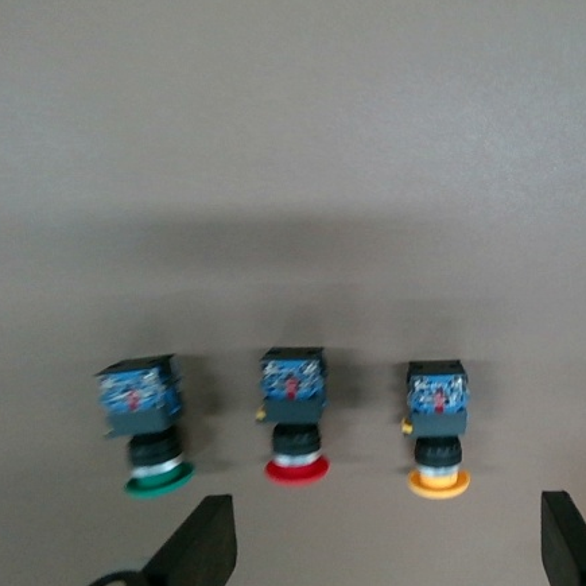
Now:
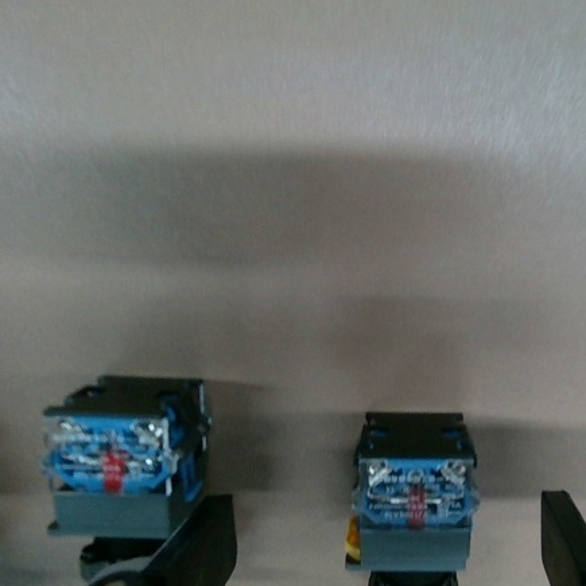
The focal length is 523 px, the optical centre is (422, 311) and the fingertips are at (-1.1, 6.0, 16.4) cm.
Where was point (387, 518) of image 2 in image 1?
[424, 407]
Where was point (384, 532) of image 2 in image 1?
[423, 415]
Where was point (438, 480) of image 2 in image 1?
[449, 386]
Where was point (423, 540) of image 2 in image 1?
[443, 418]
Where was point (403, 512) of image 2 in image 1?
[432, 403]
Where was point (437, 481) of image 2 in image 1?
[449, 387]
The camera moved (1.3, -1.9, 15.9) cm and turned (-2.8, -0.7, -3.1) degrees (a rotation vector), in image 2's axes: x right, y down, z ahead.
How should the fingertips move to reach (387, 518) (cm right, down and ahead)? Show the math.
Match in image 1: (424, 407)
Lens distortion: small
Corrected for the turn = (424, 407) rotated by (2.8, 0.7, 3.1) degrees = (426, 381)
Disparity in y = 381 − 518 = -137 px
Pixels from centre = 381 − 311 = 70 px
Depth = (focal length × move down − pixels from centre × move ahead) / disparity = (523 × (-1.9) − 70 × 15.9) / (-137) = (-993.7 − 1113) / (-137) = -2106.7 / (-137) = 15.4 cm
Right of the camera = (x − centre x) × depth / focal length = (387 − 422) × 15.4 / 523 = -1.0 cm
Down from the camera = (y − centre y) × depth / focal length = (518 − 311) × 15.4 / 523 = 6.1 cm
Offset = (right, down, depth) − fingertips = (-1.0, 6.1, 15.4) − (-1.1, 6.0, 16.4) = (0.1, 0.1, -1.0) cm
If I closed now, would that point be between the fingertips? yes
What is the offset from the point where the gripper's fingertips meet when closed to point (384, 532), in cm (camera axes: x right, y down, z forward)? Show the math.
Match in image 1: (423, 415)
Lens distortion: small
Corrected for the turn = (423, 415) rotated by (2.8, 0.7, 3.1) degrees = (424, 389)
Disparity in y = 389 − 532 = -143 px
Pixels from centre = 389 − 311 = 78 px
Depth = (focal length × move down − pixels from centre × move ahead) / disparity = (523 × (-1.9) − 78 × 15.9) / (-143) = (-993.7 − 1240.2) / (-143) = -2233.9 / (-143) = 15.6 cm
Right of the camera = (x − centre x) × depth / focal length = (384 − 422) × 15.6 / 523 = -1.1 cm
Down from the camera = (y − centre y) × depth / focal length = (532 − 311) × 15.6 / 523 = 6.6 cm
Offset = (right, down, depth) − fingertips = (-1.1, 6.6, 15.6) − (-1.1, 6.0, 16.4) = (0.0, 0.6, -0.8) cm
If I closed now, would that point be between the fingertips? yes
